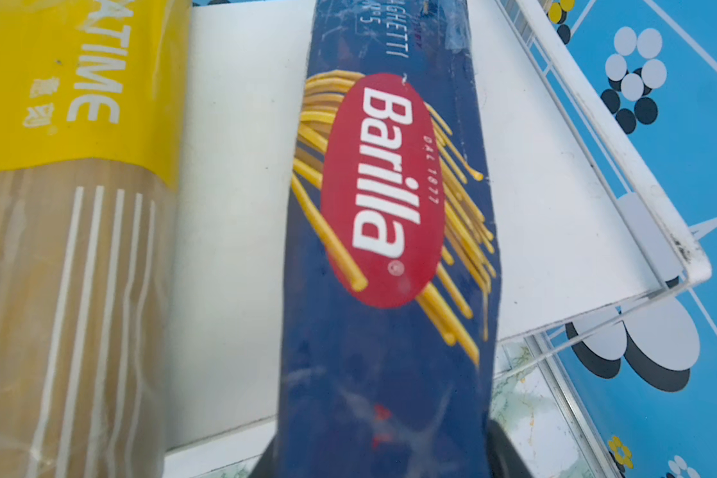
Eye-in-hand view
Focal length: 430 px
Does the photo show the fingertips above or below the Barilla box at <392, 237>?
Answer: below
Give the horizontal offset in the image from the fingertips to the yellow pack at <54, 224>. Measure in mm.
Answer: left by 98 mm
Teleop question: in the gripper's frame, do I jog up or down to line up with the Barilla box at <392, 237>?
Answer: up
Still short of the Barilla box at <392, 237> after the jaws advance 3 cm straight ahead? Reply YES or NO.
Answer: NO
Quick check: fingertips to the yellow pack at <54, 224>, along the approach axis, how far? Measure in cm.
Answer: 5.1 cm
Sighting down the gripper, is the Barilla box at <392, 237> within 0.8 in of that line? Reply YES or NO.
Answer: NO
